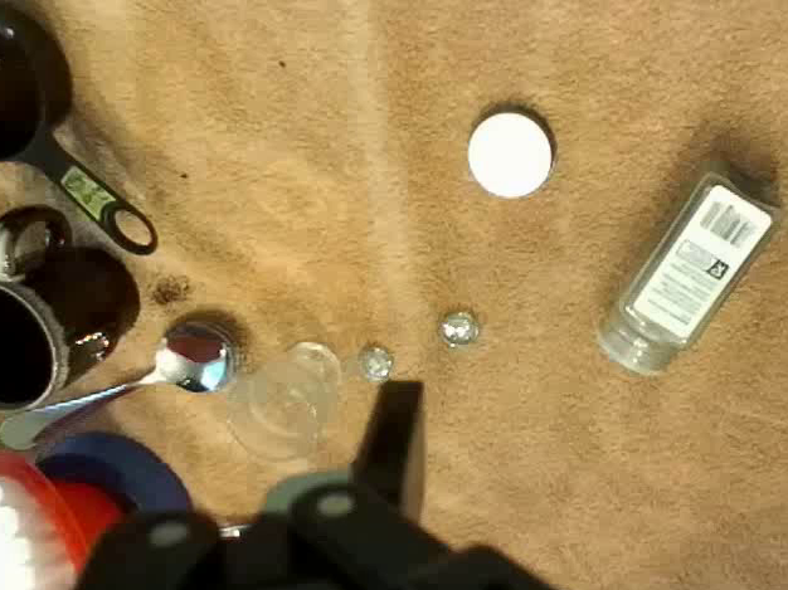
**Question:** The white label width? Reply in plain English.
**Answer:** roughly 3.2 centimetres

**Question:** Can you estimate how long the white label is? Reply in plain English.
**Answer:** I'd guess 7.1 centimetres.

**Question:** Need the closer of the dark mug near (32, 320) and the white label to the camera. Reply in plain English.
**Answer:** The white label sits closer.

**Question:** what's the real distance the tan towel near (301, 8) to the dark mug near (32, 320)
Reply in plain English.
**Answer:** It's about 22.5 centimetres.

